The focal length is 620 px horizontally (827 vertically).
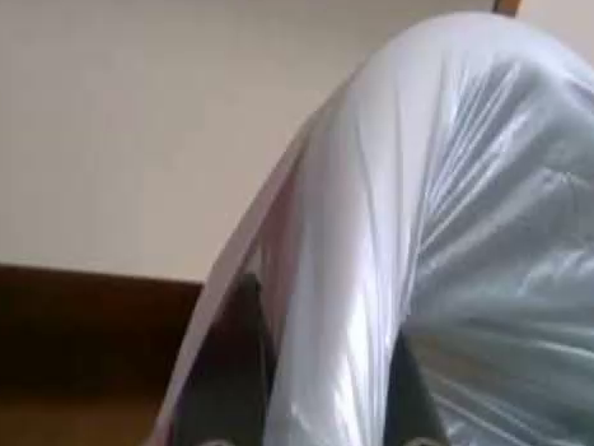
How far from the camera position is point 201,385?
4.52 inches

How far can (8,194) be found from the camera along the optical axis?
0.26 m

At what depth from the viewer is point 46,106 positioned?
0.25 m

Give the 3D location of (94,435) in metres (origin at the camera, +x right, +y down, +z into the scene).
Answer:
(-0.182, 0.143, 0.537)

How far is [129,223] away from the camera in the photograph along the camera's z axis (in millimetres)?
277

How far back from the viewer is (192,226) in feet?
0.94

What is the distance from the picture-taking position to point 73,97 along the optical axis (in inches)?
9.89

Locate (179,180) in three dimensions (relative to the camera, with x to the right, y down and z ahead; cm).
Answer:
(-5.3, -1.4, 27.7)

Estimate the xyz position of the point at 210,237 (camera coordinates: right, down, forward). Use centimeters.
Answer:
(-4.1, 0.5, 29.2)

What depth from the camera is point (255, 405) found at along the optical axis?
0.366 ft

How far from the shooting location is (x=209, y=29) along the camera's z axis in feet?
0.85

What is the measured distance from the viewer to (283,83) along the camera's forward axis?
0.911ft
